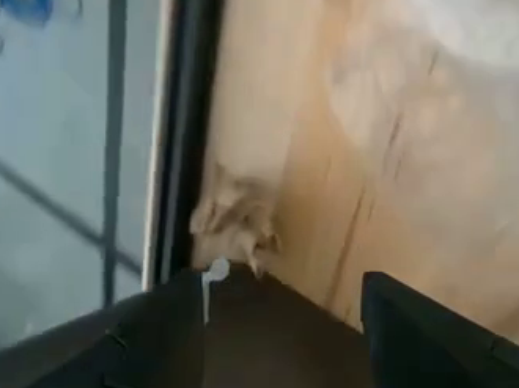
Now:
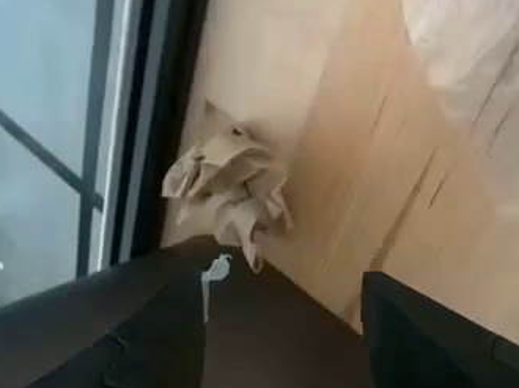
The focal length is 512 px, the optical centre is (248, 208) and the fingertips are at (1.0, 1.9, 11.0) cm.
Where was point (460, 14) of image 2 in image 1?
[361, 103]
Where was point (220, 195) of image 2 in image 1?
[230, 227]
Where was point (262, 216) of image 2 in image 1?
[259, 238]
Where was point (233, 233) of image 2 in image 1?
[241, 251]
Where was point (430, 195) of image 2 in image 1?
[365, 216]
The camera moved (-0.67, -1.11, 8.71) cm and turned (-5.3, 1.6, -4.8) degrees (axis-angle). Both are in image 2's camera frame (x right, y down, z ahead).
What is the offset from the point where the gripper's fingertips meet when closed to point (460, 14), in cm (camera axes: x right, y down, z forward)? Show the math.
In image 1: (361, 103)
Lens distortion: small
With the camera's turn undone = (361, 103) rotated by (5.3, -1.6, 4.8) degrees = (359, 63)
Disparity in x = 359 - 460 = -101 px
Pixels from centre = 359 - 248 = 111 px
Depth = (focal length · move right - pixels from centre · move ahead) / disparity = (512 · (-0.67) - 111 · 8.71) / (-101) = (-343.04 - 966.81) / (-101) = -1309.85 / (-101) = 13.0 cm
Right of the camera = (x - centre x) · depth / focal length = (460 - 248) · 13.0 / 512 = 5.4 cm
Down from the camera = (y - centre y) · depth / focal length = (14 - 208) · 13.0 / 512 = -4.9 cm
From the fingertips = (right, down, depth) - fingertips = (5.4, -4.9, 13.0) - (1.0, 1.9, 11.0) = (4.4, -6.8, 2.0) cm
Would the fingertips close on that exact spot? no
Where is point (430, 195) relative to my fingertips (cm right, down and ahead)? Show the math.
In image 1: (365, 216)
Lens distortion: small
With the camera's turn undone = (365, 216) rotated by (5.3, -1.6, 4.8) degrees = (351, 178)
Disparity in x = 351 - 430 = -79 px
Pixels from centre = 351 - 248 = 103 px
Depth = (focal length · move right - pixels from centre · move ahead) / disparity = (512 · (-0.67) - 103 · 8.71) / (-79) = (-343.04 - 897.13) / (-79) = -1240.17 / (-79) = 15.7 cm
Right of the camera = (x - centre x) · depth / focal length = (430 - 248) · 15.7 / 512 = 5.6 cm
Down from the camera = (y - centre y) · depth / focal length = (195 - 208) · 15.7 / 512 = -0.4 cm
From the fingertips = (right, down, depth) - fingertips = (5.6, -0.4, 15.7) - (1.0, 1.9, 11.0) = (4.6, -2.3, 4.7) cm
Would the fingertips close on that exact spot? no
